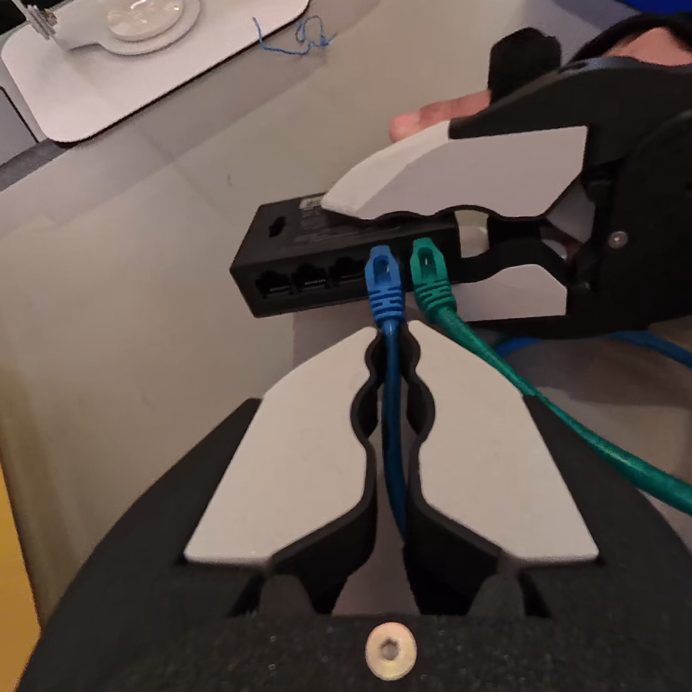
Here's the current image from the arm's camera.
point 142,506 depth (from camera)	7.4cm
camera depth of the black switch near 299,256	15.7cm
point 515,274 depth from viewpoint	15.1cm
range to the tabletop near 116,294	26.8cm
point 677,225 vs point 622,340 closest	point 677,225
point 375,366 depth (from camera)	11.4cm
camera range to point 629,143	11.4cm
